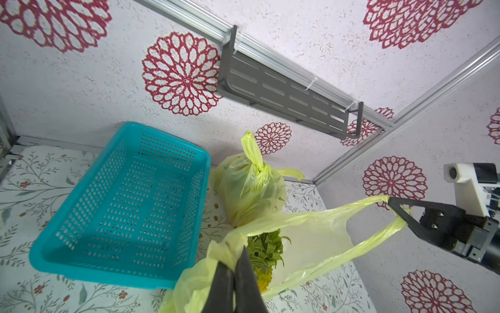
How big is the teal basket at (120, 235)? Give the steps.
Real size ≈ 34.6 cm
Opposite edges: (108, 283), (133, 122)
Apparent size = √((133 - 108)² + (283 - 122)²) = 163 px
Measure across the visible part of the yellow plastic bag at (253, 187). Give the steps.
Real size ≈ 21.2 cm
Opposite edges: (221, 162), (281, 209)
Apparent size = √((281 - 221)² + (209 - 162)²) = 76 px
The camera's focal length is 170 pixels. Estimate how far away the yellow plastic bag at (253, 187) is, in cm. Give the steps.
Distance = focal length · real size / apparent size = 170 · 21.2 / 76 = 47.4 cm
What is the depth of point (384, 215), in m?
0.731
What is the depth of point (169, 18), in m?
0.335
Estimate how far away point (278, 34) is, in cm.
39.5
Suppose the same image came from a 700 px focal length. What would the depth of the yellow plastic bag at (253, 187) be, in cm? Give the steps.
Distance = focal length · real size / apparent size = 700 · 21.2 / 76 = 195.3 cm
